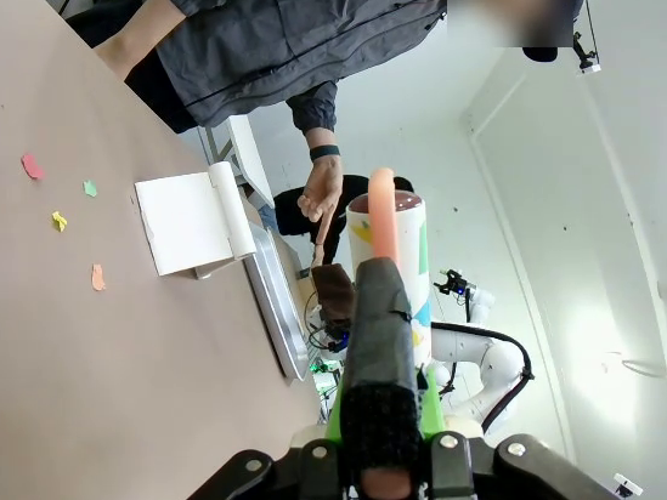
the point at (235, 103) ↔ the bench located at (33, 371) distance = 66.6 cm
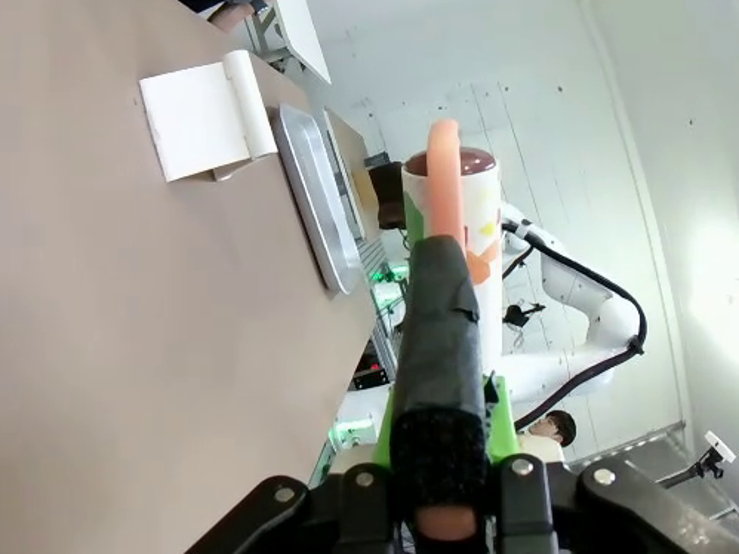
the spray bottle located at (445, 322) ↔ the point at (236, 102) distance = 42.7 cm
